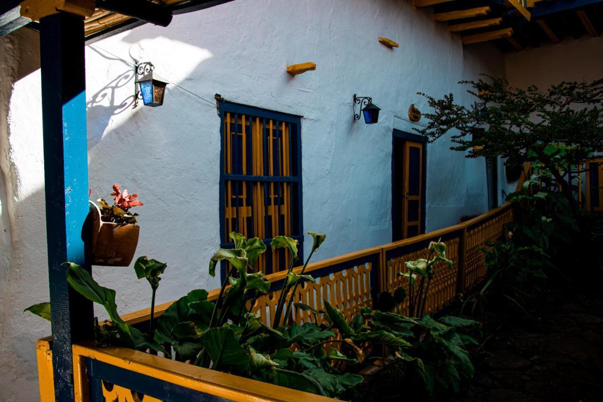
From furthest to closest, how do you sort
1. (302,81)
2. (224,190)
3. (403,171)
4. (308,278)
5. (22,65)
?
(403,171) > (302,81) > (224,190) > (22,65) > (308,278)

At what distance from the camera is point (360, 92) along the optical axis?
7031mm

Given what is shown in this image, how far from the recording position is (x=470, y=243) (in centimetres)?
646

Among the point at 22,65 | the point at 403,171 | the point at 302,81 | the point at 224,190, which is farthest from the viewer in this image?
the point at 403,171

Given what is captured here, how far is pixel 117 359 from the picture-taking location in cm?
187

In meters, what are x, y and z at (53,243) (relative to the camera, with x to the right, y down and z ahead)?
(-1.09, 0.19, 2.14)

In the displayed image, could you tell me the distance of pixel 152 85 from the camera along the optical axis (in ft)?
12.6

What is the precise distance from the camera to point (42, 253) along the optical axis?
11.1 feet

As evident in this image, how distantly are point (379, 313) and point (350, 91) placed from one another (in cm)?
420

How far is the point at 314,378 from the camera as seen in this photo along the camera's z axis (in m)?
2.25

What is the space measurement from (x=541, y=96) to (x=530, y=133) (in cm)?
86

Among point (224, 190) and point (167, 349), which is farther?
point (224, 190)

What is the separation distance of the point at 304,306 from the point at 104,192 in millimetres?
1871

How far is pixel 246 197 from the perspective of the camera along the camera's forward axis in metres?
5.06

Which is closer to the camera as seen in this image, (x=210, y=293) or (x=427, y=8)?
(x=210, y=293)

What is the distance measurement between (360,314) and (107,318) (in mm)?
2000

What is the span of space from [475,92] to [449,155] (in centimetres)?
256

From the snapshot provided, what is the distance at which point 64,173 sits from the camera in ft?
6.82

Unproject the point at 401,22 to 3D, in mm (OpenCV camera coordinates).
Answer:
(1679, -3009, 8180)

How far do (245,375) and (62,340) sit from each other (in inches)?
31.7

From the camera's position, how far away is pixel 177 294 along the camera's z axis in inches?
172

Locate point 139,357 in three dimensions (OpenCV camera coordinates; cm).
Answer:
(-62, 60, 184)

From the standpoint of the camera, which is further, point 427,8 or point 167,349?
point 427,8
